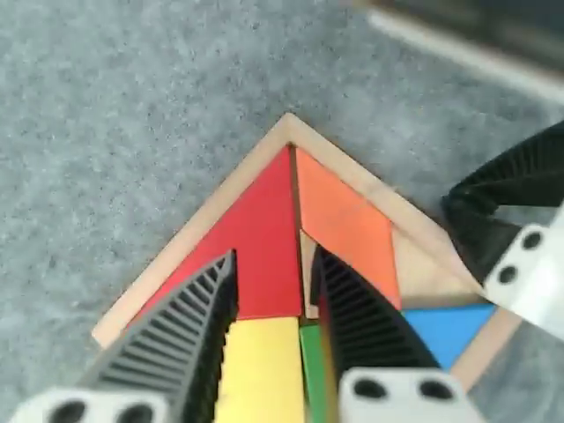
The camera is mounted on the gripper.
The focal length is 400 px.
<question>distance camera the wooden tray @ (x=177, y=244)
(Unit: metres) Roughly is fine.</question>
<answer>That's 0.17 m.</answer>
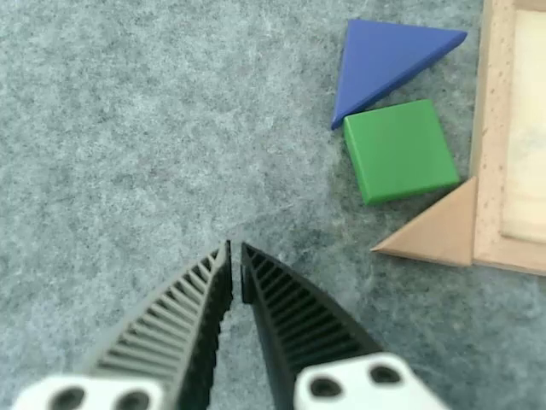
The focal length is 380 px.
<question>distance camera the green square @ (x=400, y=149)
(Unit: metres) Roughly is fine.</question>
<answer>That's 0.15 m.</answer>
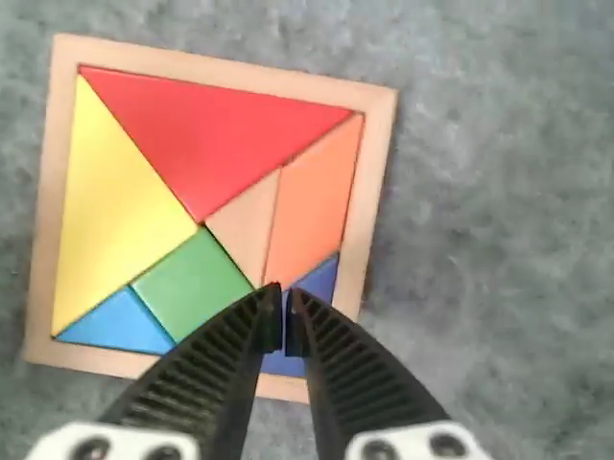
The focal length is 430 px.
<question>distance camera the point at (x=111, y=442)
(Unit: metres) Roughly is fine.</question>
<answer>That's 0.07 m.</answer>
